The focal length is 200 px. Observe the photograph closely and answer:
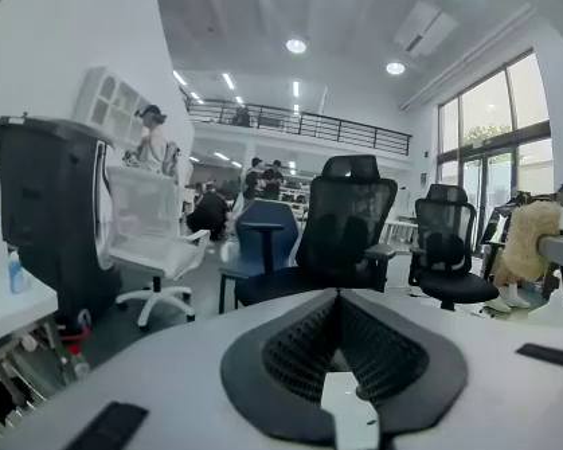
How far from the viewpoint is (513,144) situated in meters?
2.022

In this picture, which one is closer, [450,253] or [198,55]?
[450,253]

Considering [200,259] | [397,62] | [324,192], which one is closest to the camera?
[324,192]

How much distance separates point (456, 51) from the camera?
235.2cm

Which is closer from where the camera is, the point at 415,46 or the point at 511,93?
the point at 511,93

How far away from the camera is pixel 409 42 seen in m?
2.766

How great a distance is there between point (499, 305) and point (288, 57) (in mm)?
6204

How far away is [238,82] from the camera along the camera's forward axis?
4996 mm

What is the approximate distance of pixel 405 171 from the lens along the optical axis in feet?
16.938

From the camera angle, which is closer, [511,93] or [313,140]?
[511,93]

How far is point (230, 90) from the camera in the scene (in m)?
5.219

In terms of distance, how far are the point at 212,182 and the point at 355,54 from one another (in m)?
4.817

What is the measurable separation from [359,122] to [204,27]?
4.833 meters

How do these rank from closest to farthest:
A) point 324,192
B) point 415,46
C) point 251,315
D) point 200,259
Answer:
point 251,315
point 324,192
point 200,259
point 415,46

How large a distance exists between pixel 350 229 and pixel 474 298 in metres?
0.843

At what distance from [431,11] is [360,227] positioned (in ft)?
15.235

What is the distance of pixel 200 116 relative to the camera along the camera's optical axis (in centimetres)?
540.0

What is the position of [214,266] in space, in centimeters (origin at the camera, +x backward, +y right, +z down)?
(-242.5, -78.0, 48.6)

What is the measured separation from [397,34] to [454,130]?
113.50 inches

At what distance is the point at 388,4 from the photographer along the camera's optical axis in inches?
83.49

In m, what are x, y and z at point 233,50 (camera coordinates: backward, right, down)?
(-4.143, -1.496, -4.308)

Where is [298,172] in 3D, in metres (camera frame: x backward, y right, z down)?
(-5.355, 0.439, -1.403)

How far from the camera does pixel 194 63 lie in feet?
15.038
